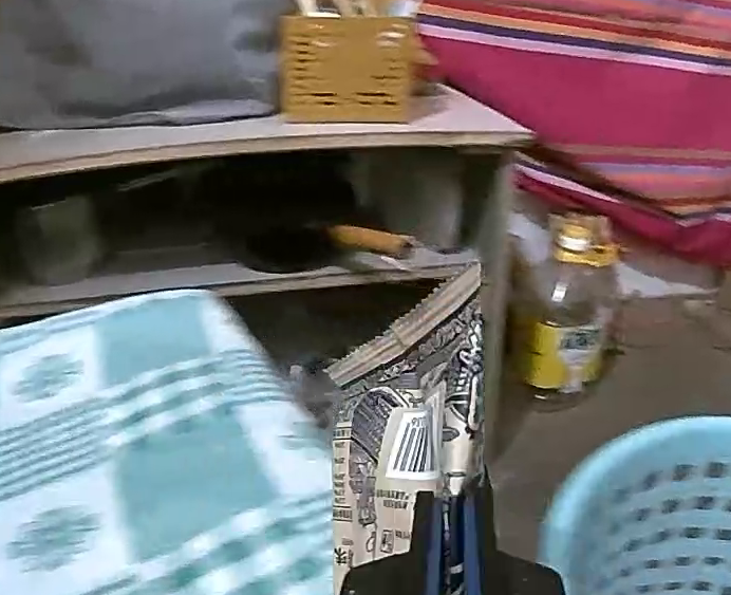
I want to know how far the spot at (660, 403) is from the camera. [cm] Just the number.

117.1

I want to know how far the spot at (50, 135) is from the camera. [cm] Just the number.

80.2

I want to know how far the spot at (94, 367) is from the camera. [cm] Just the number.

41.5

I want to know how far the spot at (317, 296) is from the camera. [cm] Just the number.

108.5

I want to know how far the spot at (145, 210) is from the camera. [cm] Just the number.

95.9

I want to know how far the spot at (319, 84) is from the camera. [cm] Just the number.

74.7

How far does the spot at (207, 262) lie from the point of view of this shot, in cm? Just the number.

88.6

